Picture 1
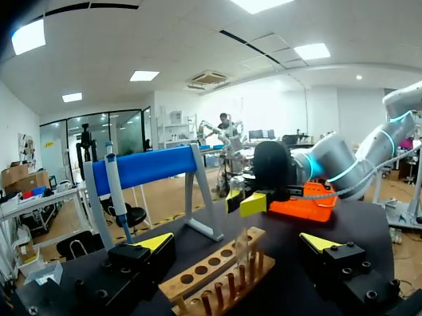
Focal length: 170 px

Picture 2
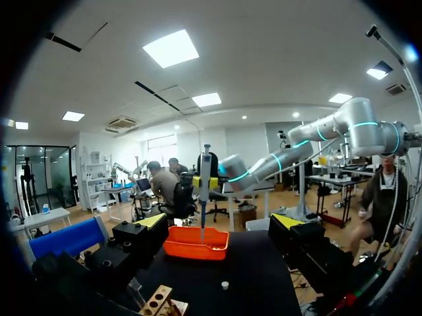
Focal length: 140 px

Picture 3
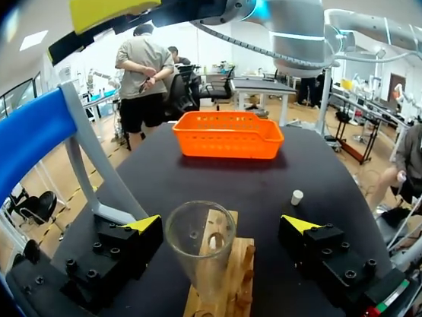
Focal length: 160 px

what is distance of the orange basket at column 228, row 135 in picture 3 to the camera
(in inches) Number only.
15.3

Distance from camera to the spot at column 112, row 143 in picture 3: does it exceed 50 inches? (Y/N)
Y.

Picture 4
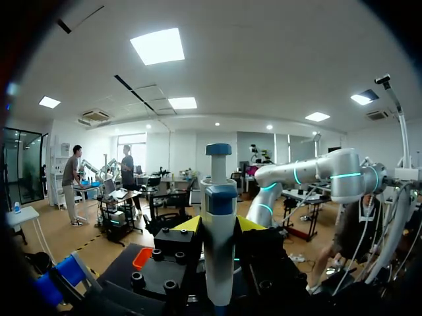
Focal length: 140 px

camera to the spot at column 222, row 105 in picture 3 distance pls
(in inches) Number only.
133.1

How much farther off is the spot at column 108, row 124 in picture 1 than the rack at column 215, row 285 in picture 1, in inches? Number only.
185.4

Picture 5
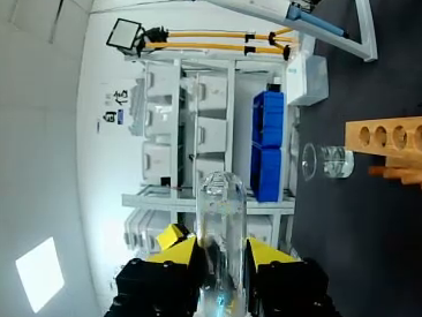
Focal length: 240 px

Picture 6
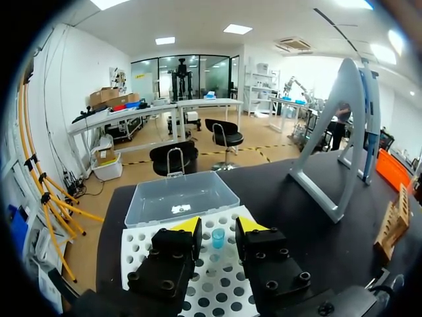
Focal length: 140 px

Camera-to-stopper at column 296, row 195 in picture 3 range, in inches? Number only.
11.0

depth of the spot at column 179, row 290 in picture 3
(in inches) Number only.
6.8

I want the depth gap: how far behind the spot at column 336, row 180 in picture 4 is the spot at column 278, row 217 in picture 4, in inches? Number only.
103.9

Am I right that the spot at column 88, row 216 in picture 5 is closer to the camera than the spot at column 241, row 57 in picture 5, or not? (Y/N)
N.

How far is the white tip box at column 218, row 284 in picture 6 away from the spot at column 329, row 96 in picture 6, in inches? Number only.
11.4

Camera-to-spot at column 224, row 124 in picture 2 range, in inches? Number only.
197.4

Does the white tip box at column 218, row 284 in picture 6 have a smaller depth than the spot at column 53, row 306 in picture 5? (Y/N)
Y.

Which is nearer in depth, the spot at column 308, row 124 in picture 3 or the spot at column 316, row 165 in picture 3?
spot at column 316, row 165 in picture 3

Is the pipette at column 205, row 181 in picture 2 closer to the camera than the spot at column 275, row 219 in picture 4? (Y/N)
Y.

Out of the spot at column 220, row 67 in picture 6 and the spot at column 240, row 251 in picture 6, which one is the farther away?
spot at column 220, row 67 in picture 6

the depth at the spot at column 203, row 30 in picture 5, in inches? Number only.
88.8

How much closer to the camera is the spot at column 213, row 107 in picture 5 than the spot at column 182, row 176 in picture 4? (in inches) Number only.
93.0

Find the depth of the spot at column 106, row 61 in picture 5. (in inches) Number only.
92.7

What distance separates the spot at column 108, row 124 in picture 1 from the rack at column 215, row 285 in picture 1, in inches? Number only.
236.8

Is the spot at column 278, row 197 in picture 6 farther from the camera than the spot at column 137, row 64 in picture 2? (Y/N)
N.

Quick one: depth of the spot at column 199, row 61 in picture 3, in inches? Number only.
173.1

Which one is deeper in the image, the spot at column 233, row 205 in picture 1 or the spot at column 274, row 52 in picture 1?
spot at column 274, row 52 in picture 1

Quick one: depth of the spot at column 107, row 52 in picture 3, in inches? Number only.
142.4

